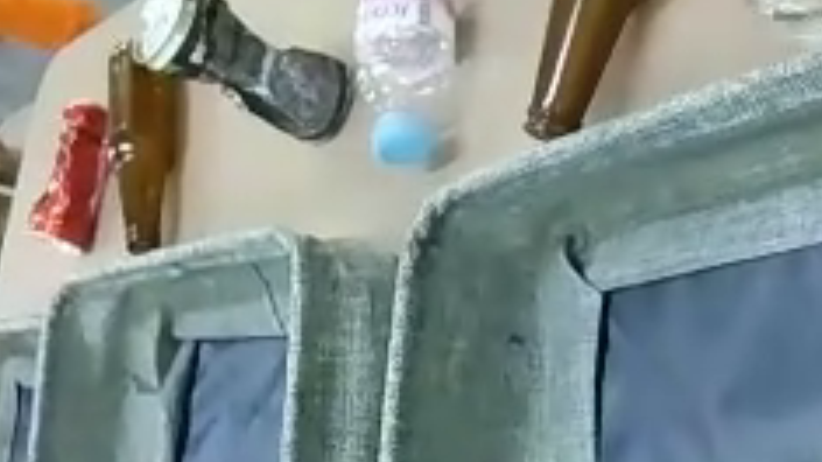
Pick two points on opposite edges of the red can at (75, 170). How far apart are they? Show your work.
Real size ≈ 12.7 cm
Endpoints: (58, 244), (93, 101)
Size in the image = √((93 − 58)² + (244 − 101)²) = 147 px
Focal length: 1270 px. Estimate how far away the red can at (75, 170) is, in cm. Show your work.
Depth = focal length × real size ÷ size in the image = 1270 × 12.7 ÷ 147 = 109.7 cm
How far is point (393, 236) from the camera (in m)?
0.707
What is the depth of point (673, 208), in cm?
51.4
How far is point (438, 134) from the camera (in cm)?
67.5
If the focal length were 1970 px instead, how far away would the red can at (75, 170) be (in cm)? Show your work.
Depth = focal length × real size ÷ size in the image = 1970 × 12.7 ÷ 147 = 170.2 cm
